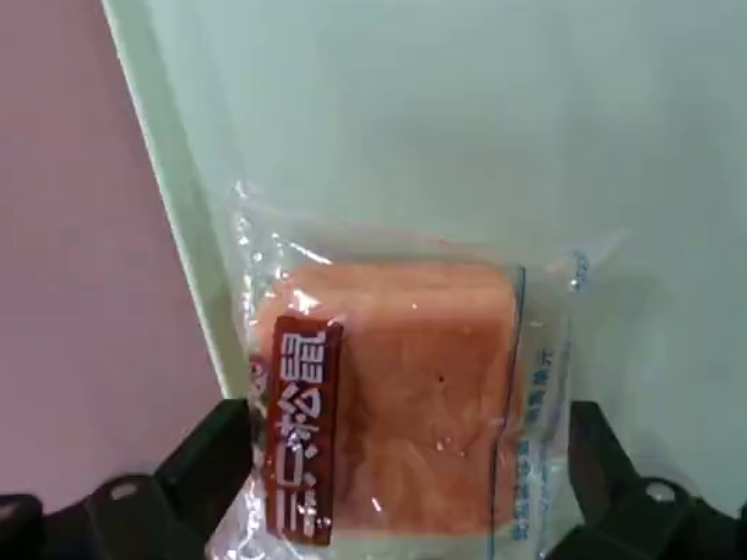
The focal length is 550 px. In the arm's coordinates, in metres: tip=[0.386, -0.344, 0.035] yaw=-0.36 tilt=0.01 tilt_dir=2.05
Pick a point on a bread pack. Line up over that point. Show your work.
Bread pack: pixel (397, 408)
Where the gripper would land: (412, 409)
Gap right in the image ≈ -0.003 m
Gap up in the image ≈ 0.005 m
Image right, in the arm's axes = (cos(yaw), sin(yaw)) = (cos(-0.36), sin(-0.36)) = (0.936, -0.352)
Image up, in the arm's axes = (-sin(yaw), cos(yaw)) = (0.352, 0.936)
Move = gap right · image right + gap up · image up = -0.003 · (0.936, -0.352) + 0.005 · (0.352, 0.936) = (-0.001, 0.006) m
Goal = tip + move = (0.386, -0.344) + (-0.001, 0.006) = (0.385, -0.338) m
Length of the move = √((-0.001)² + 0.006²) = 0.006 m
Lined up before moving (within 0.02 m)? 0.006 < 0.02, so yes
